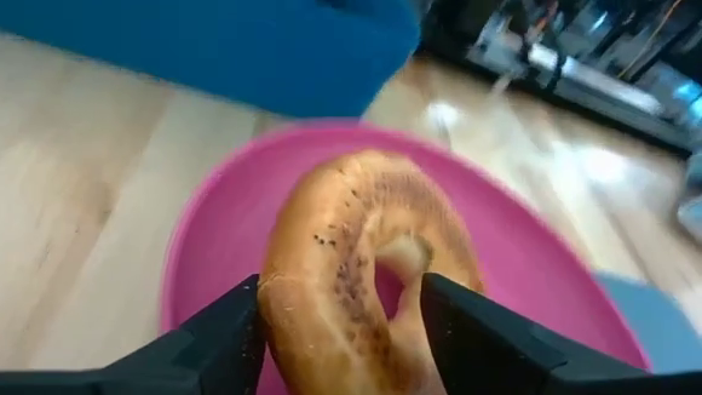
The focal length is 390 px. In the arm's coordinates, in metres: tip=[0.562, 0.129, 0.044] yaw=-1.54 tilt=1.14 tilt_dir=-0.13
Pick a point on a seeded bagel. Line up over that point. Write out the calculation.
Seeded bagel: at (350, 279)
Where the gripper would land: (350, 287)
Error right in the picture ≈ -0.005 m
Error up in the picture ≈ -0.006 m (measured in the arm's xy plane; from this camera angle, the point appears above the landing spot)
Picture right, in the arm's axes = (cos(yaw), sin(yaw)) = (cos(-1.54), sin(-1.54)) = (0.031, -1.000)
Picture up, in the arm's axes = (-sin(yaw), cos(yaw)) = (1.000, 0.031)
Move = error right × picture right + error up × picture up = -0.005 × (0.031, -1.000) + (-0.006) × (1.000, 0.031) = (-0.006, 0.005) m
New position = tip + move = (0.562, 0.129) + (-0.006, 0.005) = (0.556, 0.134) m
Length of the move = √((-0.006)² + 0.005²) = 0.008 m
Already lined up (within 0.02 m)? 0.008 < 0.02, so yes
